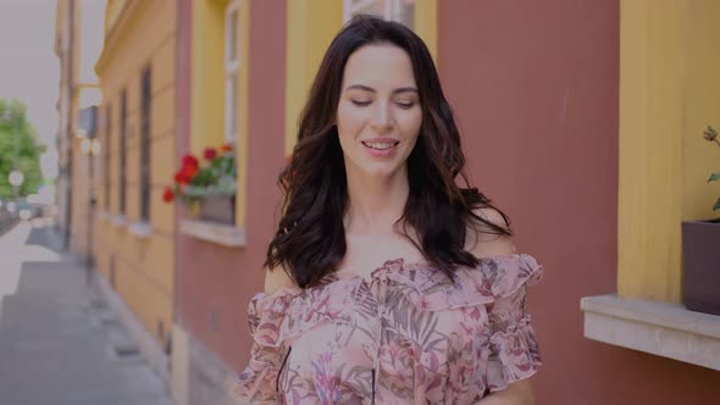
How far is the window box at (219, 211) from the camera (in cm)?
611.7
